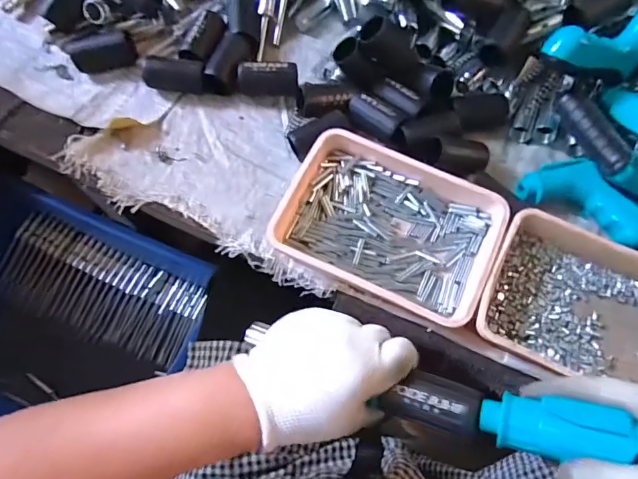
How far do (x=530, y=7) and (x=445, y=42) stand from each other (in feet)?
0.316

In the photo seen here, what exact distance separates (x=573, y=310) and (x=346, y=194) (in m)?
0.249

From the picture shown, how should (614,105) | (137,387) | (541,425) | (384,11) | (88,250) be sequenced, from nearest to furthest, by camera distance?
(541,425)
(137,387)
(614,105)
(384,11)
(88,250)

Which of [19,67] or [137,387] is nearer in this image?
[137,387]

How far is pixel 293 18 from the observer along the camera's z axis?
55.3 centimetres

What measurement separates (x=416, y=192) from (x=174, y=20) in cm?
34.7

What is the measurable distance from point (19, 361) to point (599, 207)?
0.826m

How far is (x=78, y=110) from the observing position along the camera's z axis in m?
0.499

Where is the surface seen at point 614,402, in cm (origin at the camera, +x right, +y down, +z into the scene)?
(16.6, 9.2, 23.1)

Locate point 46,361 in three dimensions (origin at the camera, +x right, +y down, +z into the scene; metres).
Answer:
(-0.418, 0.191, 0.720)

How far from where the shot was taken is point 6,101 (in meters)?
0.519

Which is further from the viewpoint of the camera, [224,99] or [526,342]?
[224,99]

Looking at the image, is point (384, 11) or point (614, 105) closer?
point (614, 105)

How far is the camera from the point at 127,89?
523mm

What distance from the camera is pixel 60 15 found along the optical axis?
0.506 metres

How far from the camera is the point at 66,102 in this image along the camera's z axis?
0.507 m

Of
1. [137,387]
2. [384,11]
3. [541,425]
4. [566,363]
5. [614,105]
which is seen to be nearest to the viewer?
[541,425]

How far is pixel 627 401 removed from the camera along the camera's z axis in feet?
0.749

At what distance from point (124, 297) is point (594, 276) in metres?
0.668

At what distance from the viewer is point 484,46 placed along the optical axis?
46.4cm

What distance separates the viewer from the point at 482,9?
0.459 m

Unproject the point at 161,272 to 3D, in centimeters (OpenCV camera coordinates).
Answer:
(-24.5, 5.4, 72.5)

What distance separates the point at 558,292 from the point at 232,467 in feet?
1.228
